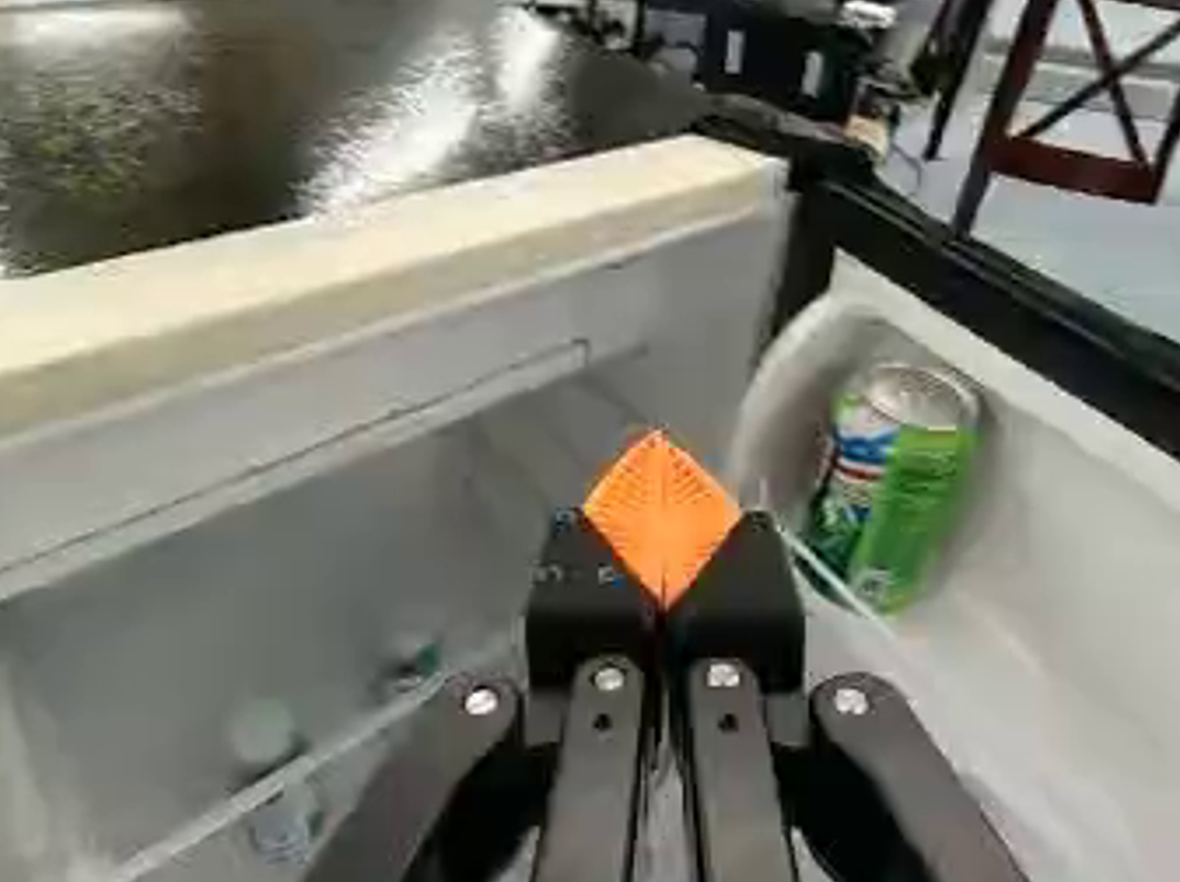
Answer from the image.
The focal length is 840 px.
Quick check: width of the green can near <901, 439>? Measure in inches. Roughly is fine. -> Approx. 2 in.
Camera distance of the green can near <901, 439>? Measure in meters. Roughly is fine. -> Approx. 0.36 m.
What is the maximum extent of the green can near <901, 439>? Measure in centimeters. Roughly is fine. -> Approx. 11 cm.
